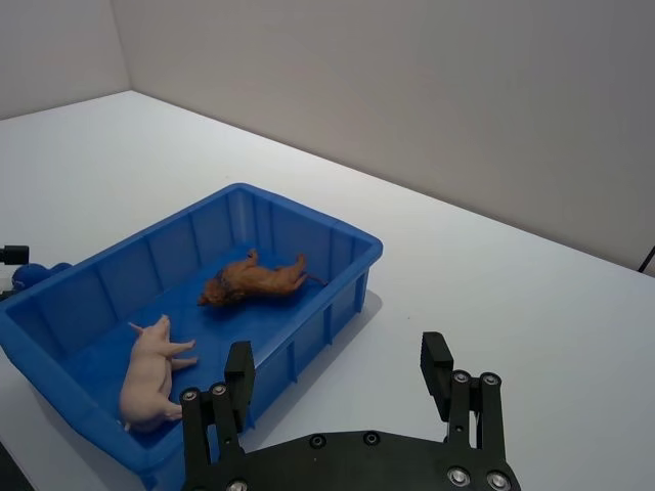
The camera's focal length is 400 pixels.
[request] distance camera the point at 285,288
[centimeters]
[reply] 36.9cm.
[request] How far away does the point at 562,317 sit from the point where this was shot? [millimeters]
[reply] 379mm.
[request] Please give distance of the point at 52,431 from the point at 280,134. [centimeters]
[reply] 52.5cm.
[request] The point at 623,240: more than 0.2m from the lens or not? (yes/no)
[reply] Yes.
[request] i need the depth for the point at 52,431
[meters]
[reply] 0.279m.
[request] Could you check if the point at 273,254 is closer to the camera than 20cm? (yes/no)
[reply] No.
